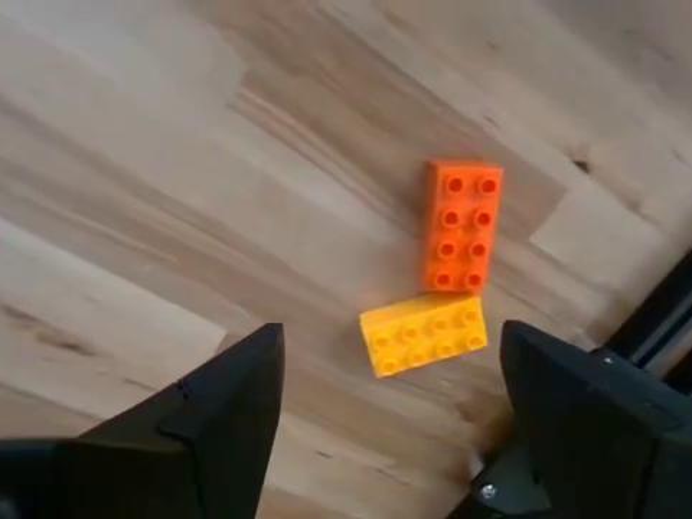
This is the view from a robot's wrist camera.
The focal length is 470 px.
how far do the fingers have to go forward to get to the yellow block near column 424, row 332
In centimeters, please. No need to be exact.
12 cm forward.
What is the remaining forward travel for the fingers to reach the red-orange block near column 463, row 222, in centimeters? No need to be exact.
That'd be 13 cm.
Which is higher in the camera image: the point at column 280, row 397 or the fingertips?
In the camera image, the fingertips appear higher than the point at column 280, row 397.
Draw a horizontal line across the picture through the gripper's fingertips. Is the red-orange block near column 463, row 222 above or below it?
The red-orange block near column 463, row 222 appears above the gripper's fingertips in the picture.
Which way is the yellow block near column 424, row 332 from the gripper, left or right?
It's right for the yellow block near column 424, row 332.
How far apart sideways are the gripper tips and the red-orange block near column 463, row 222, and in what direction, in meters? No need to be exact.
0.04 m to the right, approximately.
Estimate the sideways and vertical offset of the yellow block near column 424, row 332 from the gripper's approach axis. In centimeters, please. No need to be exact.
Go 3 cm to the right and 7 cm down.
